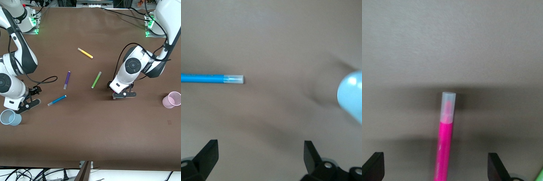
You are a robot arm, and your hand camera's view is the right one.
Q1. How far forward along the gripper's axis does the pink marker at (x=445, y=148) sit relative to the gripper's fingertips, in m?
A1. about 0.046 meters

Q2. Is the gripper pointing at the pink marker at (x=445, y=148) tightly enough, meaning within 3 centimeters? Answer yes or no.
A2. yes

